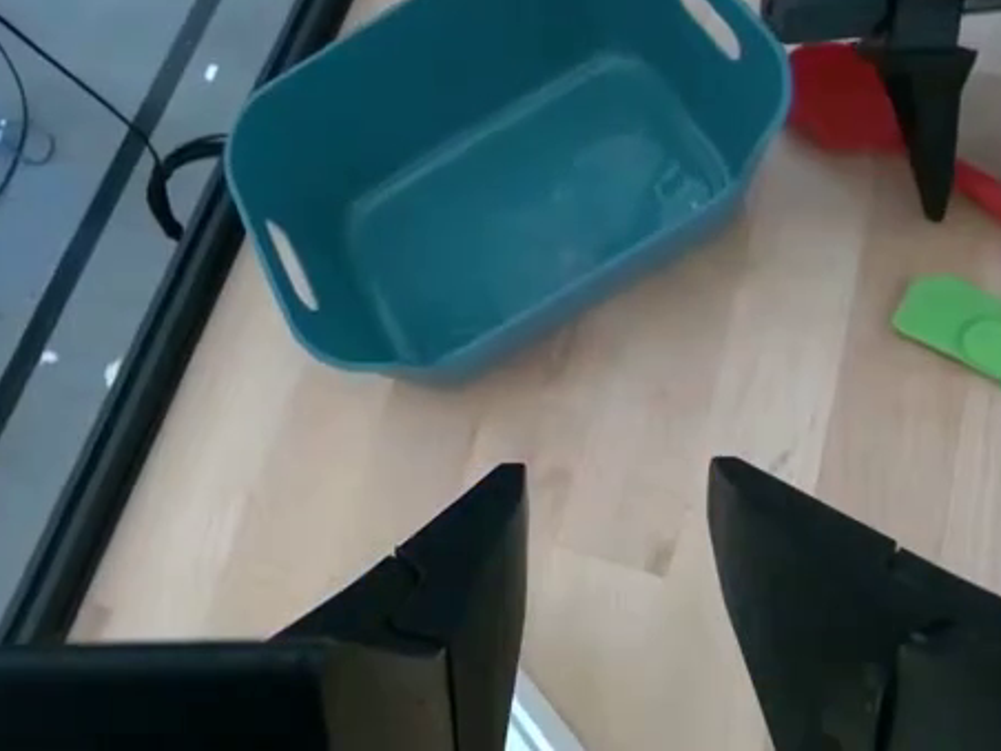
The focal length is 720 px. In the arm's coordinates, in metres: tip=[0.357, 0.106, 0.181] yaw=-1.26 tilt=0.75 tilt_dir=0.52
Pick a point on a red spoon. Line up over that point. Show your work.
Red spoon: pixel (840, 118)
Where the gripper would land: (663, 584)
Gap right in the image ≈ 0.090 m
Gap up in the image ≈ 0.192 m
Image right, in the arm's axes = (cos(yaw), sin(yaw)) = (cos(-1.26), sin(-1.26)) = (0.306, -0.952)
Image up, in the arm's axes = (-sin(yaw), cos(yaw)) = (0.952, 0.306)
Move = gap right · image right + gap up · image up = 0.090 · (0.306, -0.952) + 0.192 · (0.952, 0.306) = (0.210, -0.027) m
Target = tip + move = (0.357, 0.106) + (0.210, -0.027) = (0.567, 0.079) m
Distance to move = √(0.210² + (-0.027)²) = 0.212 m
Lined up before the move (within 0.02 m)? 0.212 ≥ 0.02, so no
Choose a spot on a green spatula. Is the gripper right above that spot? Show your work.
Green spatula: pixel (977, 328)
Where the gripper would land: (663, 584)
Gap right in the image ≈ 0.127 m
Gap up in the image ≈ 0.091 m
Image right, in the arm's axes = (cos(yaw), sin(yaw)) = (cos(-1.26), sin(-1.26)) = (0.306, -0.952)
Image up, in the arm's axes = (-sin(yaw), cos(yaw)) = (0.952, 0.306)
Move = gap right · image right + gap up · image up = 0.127 · (0.306, -0.952) + 0.091 · (0.952, 0.306) = (0.125, -0.093) m
Target = tip + move = (0.357, 0.106) + (0.125, -0.093) = (0.482, 0.013) m
Distance to move = √(0.125² + (-0.093)²) = 0.156 m
Lined up (within 0.02 m)? 0.156 ≥ 0.02, so no
